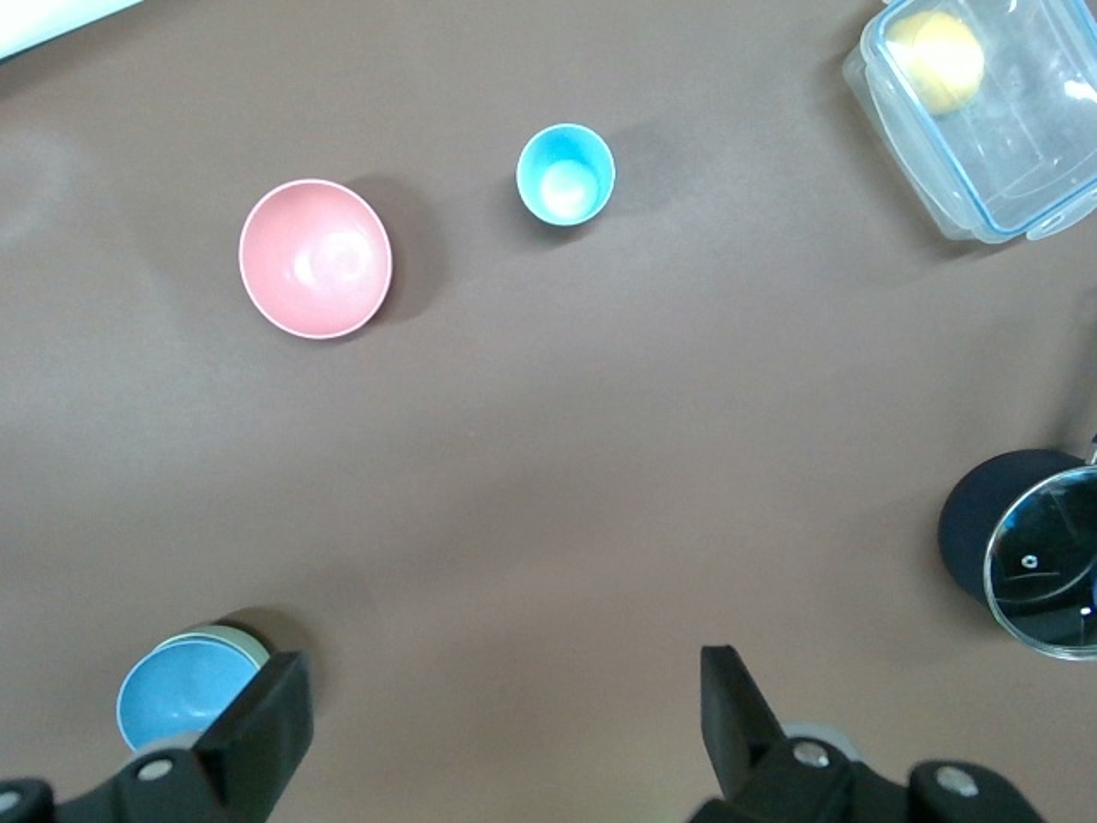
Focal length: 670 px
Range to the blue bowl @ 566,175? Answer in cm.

59.2 cm

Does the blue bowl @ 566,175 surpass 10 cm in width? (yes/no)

no

